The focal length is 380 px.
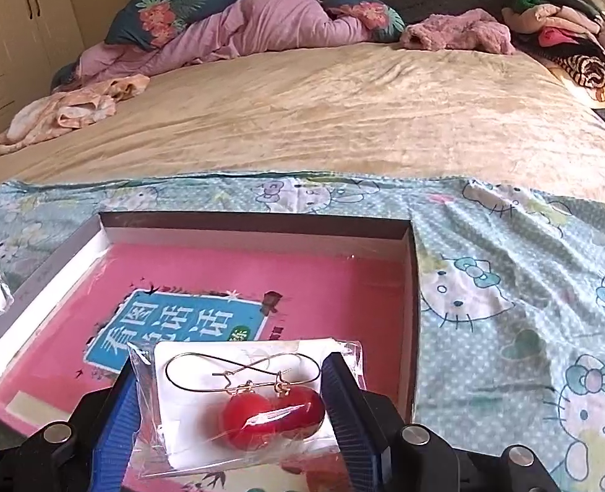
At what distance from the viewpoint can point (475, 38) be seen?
108.1 cm

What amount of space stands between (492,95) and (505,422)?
72.2 cm

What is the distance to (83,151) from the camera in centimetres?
65.8

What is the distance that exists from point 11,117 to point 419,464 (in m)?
2.71

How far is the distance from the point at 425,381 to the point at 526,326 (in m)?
0.09

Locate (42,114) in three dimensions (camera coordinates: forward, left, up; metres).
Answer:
(0.890, 0.751, 0.409)

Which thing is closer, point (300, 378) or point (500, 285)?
point (300, 378)

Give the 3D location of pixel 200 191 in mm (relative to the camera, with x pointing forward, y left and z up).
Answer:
(427, 117, 64)

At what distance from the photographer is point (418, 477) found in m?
0.06

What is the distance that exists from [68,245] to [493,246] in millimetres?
383

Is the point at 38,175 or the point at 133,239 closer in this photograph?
the point at 133,239

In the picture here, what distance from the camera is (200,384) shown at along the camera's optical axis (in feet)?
0.34

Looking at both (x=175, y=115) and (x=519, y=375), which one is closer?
(x=519, y=375)

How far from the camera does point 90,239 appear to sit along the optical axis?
1.089 feet

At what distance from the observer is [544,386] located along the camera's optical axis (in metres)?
0.18

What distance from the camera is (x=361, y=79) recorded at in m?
0.82

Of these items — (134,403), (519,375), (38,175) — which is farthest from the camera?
(38,175)

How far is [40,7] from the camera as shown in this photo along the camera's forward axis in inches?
70.80

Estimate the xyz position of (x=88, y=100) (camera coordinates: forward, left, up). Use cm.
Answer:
(93.4, 61.2, 44.5)

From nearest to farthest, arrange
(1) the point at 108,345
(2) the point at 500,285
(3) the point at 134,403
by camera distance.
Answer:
(3) the point at 134,403
(1) the point at 108,345
(2) the point at 500,285

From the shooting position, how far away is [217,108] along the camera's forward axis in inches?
29.01

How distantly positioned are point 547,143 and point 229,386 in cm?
60.5

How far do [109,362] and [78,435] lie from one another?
19.4 centimetres
